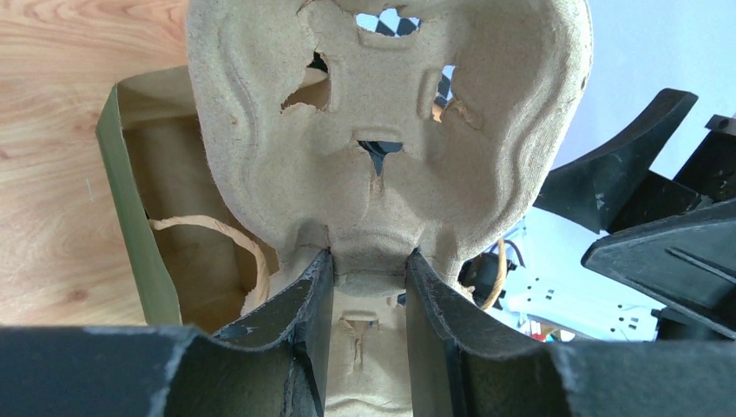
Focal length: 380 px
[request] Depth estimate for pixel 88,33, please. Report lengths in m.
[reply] 0.355 m
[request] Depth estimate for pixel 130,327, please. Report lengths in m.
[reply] 0.034 m
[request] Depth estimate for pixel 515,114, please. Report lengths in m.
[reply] 0.107 m
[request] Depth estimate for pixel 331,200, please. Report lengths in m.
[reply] 0.134 m
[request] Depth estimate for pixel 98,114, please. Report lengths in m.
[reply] 0.365 m
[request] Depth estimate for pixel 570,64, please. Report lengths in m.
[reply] 0.096 m
